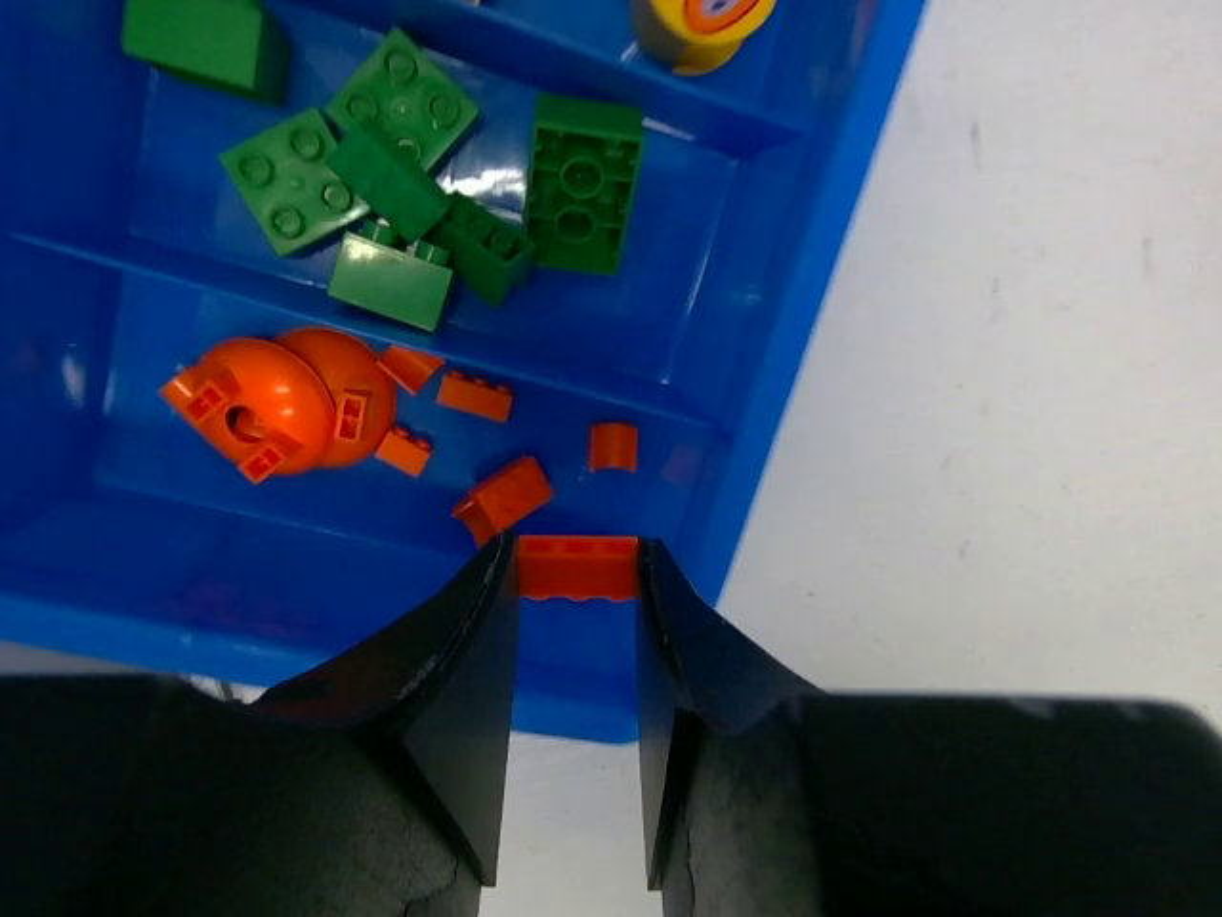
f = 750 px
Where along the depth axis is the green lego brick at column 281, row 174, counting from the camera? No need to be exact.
I'd say 21cm.
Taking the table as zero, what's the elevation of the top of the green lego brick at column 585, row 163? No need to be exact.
Its top is 4cm up.
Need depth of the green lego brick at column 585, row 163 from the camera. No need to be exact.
About 22cm.
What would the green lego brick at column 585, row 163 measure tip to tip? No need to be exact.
It's about 5cm long.
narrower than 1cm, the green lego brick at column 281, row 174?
nope
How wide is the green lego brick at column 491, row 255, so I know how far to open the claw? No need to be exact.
I'd say 3cm.
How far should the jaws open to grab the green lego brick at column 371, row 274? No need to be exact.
I'd estimate 2cm.
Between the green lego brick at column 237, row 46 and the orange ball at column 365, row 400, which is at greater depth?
The orange ball is further.
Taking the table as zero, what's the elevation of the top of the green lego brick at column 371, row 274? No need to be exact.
Its top is 4cm up.
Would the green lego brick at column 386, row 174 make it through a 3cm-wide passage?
yep
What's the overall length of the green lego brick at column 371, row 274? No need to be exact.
My estimate is 3cm.
